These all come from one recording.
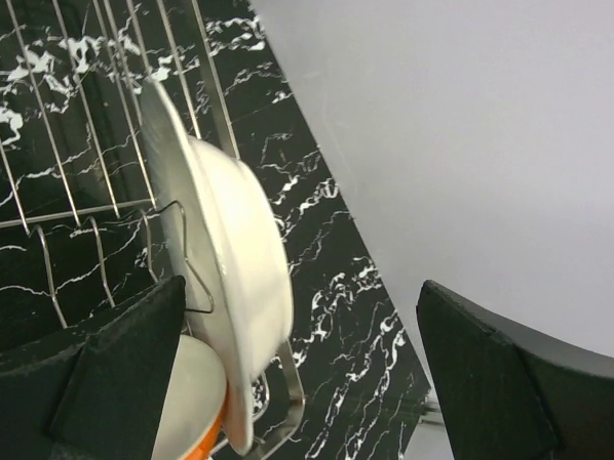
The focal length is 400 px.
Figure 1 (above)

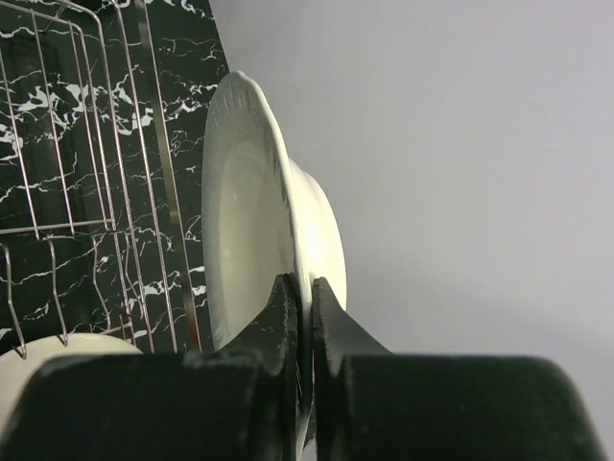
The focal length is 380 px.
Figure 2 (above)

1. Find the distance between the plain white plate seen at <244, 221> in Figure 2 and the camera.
22.2 centimetres.
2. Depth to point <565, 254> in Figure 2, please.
42.3 centimetres.
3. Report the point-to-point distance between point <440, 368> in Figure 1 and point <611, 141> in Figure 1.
36.1 centimetres.
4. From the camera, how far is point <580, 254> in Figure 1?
43.0 centimetres.
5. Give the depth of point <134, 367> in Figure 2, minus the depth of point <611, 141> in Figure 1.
-33.4 centimetres.
